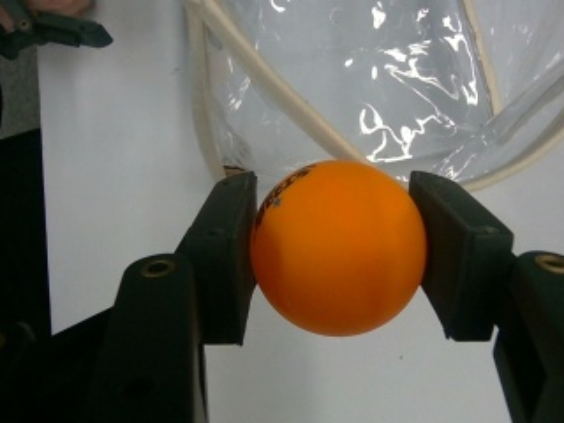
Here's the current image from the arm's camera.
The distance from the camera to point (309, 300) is 0.088 m.
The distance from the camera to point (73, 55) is 0.368 m.
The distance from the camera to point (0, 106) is 0.532 m.
